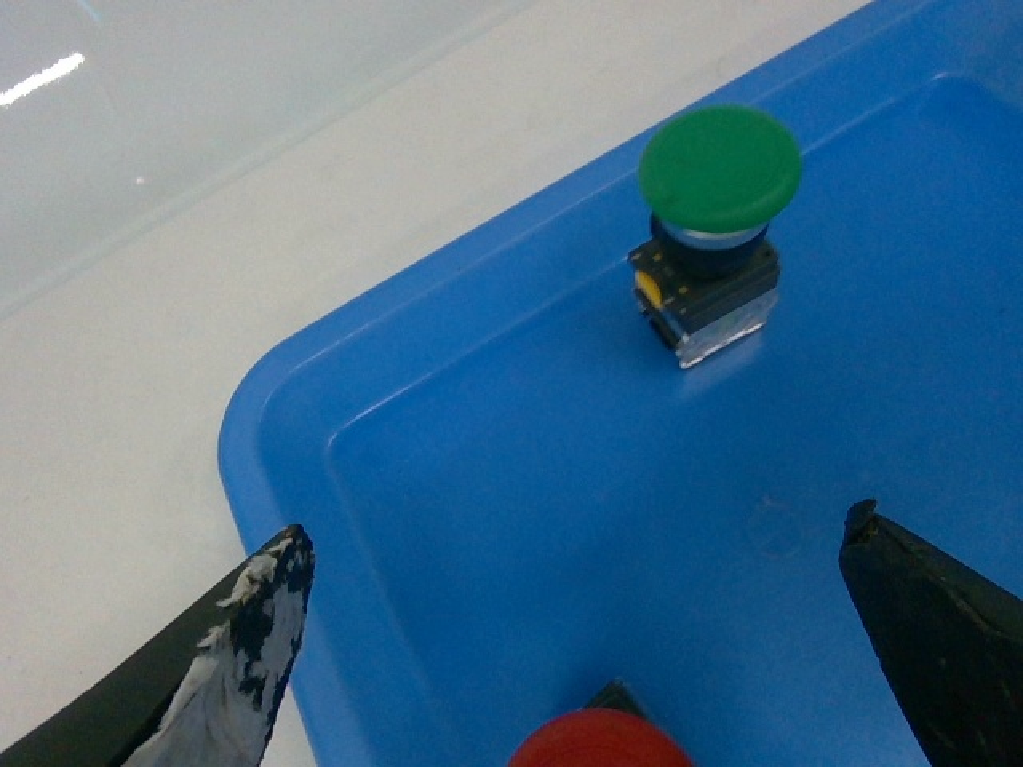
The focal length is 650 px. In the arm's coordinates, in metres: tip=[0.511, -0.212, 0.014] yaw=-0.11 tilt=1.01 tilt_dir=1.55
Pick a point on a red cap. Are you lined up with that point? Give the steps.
Red cap: pixel (600, 740)
Going straight down, the gripper lands at: (618, 629)
Gap right in the image ≈ -0.002 m
Gap up in the image ≈ -0.027 m
Image right, in the arm's axes = (cos(yaw), sin(yaw)) = (cos(-0.11), sin(-0.11)) = (0.994, -0.110)
Image up, in the arm's axes = (-sin(yaw), cos(yaw)) = (0.110, 0.994)
Move = gap right × image right + gap up × image up = -0.002 × (0.994, -0.110) + (-0.027) × (0.110, 0.994) = (-0.005, -0.027) m
Target = tip + move = (0.511, -0.212) + (-0.005, -0.027) = (0.506, -0.239) m
Length of the move = √((-0.005)² + (-0.027)²) = 0.027 m
Lined up (within 0.02 m)? 0.027 ≥ 0.02, so no
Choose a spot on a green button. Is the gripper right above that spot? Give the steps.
Green button: pixel (720, 168)
Going straight down, the gripper lands at: (618, 629)
Gap right in the image ≈ 0.036 m
Gap up in the image ≈ 0.092 m
Image right, in the arm's axes = (cos(yaw), sin(yaw)) = (cos(-0.11), sin(-0.11)) = (0.994, -0.110)
Image up, in the arm's axes = (-sin(yaw), cos(yaw)) = (0.110, 0.994)
Move = gap right × image right + gap up × image up = 0.036 × (0.994, -0.110) + 0.092 × (0.110, 0.994) = (0.046, 0.087) m
Target = tip + move = (0.511, -0.212) + (0.046, 0.087) = (0.557, -0.125) m
Length of the move = √(0.046² + 0.087²) = 0.098 m
Lined up (within 0.02 m)? 0.098 ≥ 0.02, so no
